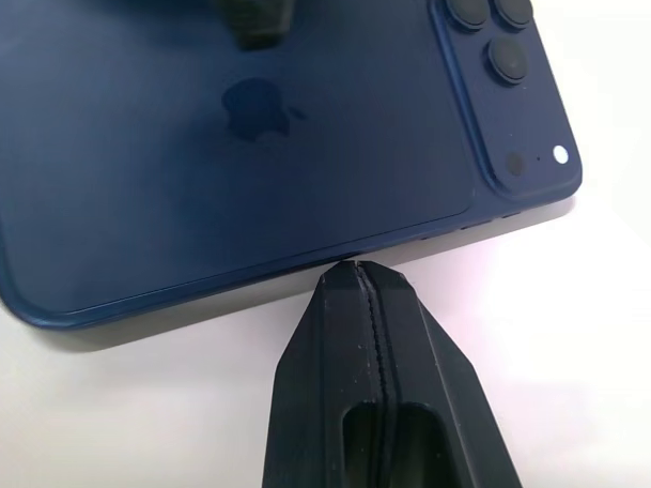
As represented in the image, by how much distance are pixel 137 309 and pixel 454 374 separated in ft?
0.199

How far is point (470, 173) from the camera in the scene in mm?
117

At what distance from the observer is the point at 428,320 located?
7.3 cm

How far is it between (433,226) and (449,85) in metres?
0.042

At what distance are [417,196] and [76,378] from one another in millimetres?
87

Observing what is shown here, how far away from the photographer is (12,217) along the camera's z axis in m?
0.078

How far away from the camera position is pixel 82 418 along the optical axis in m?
0.081

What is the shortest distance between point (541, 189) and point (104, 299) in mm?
118

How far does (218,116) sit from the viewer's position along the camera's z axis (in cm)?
9.3

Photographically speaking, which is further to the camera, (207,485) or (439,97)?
(439,97)

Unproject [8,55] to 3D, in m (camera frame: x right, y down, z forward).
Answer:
(-0.064, -0.038, 0.083)

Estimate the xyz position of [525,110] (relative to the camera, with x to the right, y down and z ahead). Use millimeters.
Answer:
(61, -41, 129)

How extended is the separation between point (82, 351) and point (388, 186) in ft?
0.254

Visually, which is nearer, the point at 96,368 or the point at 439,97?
the point at 96,368

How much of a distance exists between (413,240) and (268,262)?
3.9cm

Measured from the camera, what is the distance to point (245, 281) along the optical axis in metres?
0.091

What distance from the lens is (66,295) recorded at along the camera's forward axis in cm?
7.9

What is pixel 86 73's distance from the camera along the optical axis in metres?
0.087

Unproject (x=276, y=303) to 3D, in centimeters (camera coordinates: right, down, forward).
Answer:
(-1.1, 1.3, 9.4)

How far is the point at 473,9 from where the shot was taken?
12.4 cm

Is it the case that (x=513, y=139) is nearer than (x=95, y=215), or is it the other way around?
(x=95, y=215)
